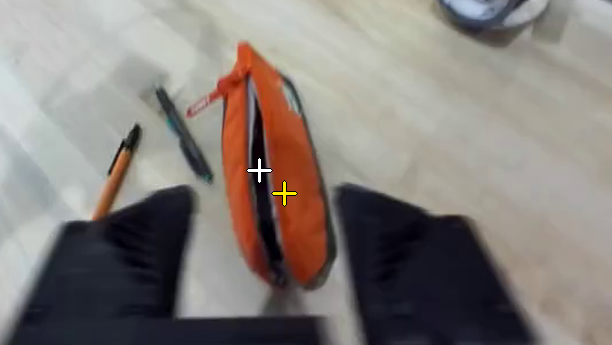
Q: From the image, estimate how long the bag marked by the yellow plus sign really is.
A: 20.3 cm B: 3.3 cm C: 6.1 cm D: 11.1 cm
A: A: 20.3 cm
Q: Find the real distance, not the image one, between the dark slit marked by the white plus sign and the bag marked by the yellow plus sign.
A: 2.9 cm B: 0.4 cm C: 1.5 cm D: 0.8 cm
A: A: 2.9 cm
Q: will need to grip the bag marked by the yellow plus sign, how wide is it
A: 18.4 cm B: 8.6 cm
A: B: 8.6 cm
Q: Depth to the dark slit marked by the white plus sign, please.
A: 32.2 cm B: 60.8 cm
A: A: 32.2 cm
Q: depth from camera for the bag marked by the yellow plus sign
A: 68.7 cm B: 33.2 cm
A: B: 33.2 cm
